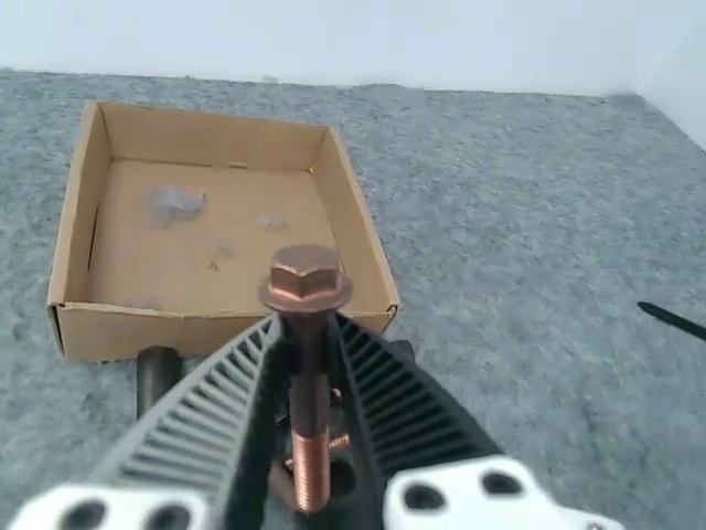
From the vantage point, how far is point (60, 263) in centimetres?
20.0

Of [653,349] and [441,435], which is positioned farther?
[653,349]

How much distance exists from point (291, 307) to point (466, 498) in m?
0.052

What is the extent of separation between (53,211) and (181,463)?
0.248 metres

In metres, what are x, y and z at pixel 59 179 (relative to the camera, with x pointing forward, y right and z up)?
(0.295, -0.167, 0.049)

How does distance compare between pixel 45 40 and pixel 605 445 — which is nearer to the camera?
pixel 605 445

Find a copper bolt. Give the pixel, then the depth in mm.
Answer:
(306, 279), 107 mm

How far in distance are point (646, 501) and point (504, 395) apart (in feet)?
0.269

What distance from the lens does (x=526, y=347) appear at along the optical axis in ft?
0.865

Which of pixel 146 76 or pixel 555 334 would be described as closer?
pixel 555 334

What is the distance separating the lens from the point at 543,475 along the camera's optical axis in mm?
226

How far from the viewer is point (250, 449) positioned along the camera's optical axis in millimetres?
86

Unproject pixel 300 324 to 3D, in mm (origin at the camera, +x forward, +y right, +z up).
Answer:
(113, -10, -14)

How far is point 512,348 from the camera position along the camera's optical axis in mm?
260

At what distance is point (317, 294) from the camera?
110 mm

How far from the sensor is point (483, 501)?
7.0 centimetres

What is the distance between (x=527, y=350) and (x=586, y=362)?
0.037 m

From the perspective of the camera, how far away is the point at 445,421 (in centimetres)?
8.8
